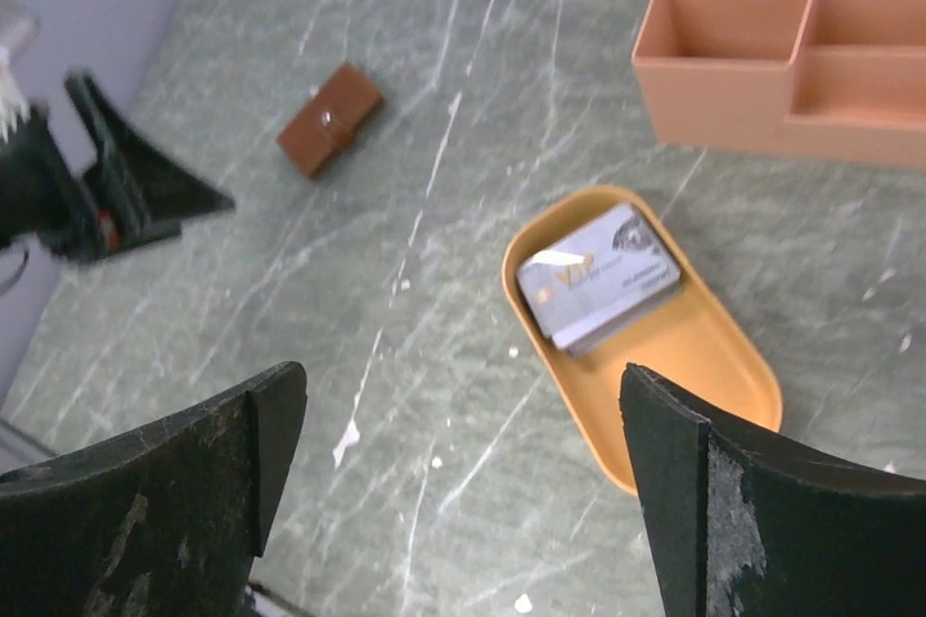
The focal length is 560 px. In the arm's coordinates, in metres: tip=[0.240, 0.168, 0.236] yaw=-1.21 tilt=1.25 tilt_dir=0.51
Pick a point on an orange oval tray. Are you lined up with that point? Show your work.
Orange oval tray: pixel (687, 341)
Going straight down, the gripper lands at: (629, 450)
Offset right in the picture ≈ 0.042 m
Offset up in the picture ≈ 0.062 m
Picture right, in the arm's axes = (cos(yaw), sin(yaw)) = (cos(-1.21), sin(-1.21)) = (0.353, -0.936)
Picture up, in the arm's axes = (-sin(yaw), cos(yaw)) = (0.936, 0.353)
Move = offset right · picture right + offset up · picture up = 0.042 · (0.353, -0.936) + 0.062 · (0.936, 0.353) = (0.073, -0.017) m
Target = tip + move = (0.240, 0.168) + (0.073, -0.017) = (0.313, 0.151) m
Distance to move = √(0.073² + (-0.017)²) = 0.075 m
Lined up (within 0.02 m)? 0.075 ≥ 0.02, so no
